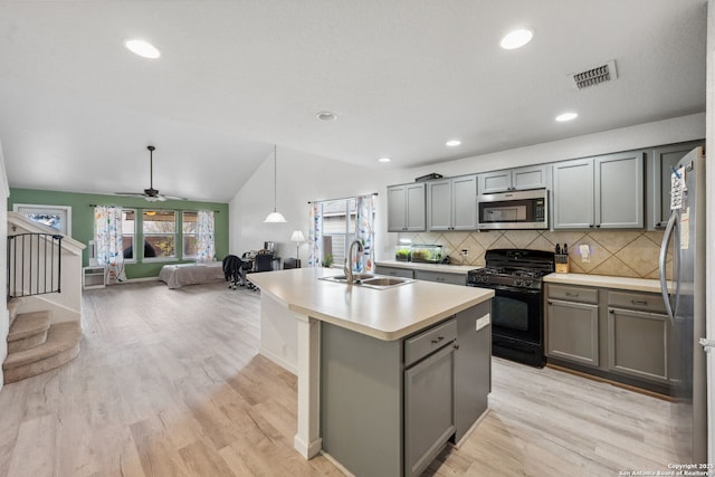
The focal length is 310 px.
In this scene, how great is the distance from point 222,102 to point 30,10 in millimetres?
1126

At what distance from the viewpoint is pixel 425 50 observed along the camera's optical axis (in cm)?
181

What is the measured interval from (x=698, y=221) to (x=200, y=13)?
8.73ft

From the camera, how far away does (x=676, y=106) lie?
8.53 feet

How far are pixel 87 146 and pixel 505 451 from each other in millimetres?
8019

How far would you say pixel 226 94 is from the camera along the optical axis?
236 centimetres

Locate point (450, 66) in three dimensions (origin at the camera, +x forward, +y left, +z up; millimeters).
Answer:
(1976, -601, 1109)

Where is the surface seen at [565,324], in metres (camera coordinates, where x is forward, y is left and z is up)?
(2.95, -2.01, -0.83)

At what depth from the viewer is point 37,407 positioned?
94.4 inches

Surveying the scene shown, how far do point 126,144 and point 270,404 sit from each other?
6.28 meters

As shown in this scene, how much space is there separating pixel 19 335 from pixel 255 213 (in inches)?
230

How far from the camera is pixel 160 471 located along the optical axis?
1743 mm

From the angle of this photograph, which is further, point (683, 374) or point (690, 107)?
point (690, 107)

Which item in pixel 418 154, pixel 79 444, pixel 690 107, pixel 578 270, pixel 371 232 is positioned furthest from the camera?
pixel 371 232

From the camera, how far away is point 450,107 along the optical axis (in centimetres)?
261

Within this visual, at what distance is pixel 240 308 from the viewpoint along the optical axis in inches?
214

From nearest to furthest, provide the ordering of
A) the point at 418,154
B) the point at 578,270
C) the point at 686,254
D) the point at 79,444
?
the point at 686,254 → the point at 79,444 → the point at 578,270 → the point at 418,154

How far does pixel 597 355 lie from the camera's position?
2793 millimetres

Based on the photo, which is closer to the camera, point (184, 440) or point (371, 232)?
point (184, 440)

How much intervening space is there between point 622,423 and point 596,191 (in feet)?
6.70

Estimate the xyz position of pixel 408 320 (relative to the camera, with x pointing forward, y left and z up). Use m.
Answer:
(1.53, -0.25, -0.41)

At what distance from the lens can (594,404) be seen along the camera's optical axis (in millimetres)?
2428

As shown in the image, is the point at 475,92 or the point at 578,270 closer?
the point at 475,92
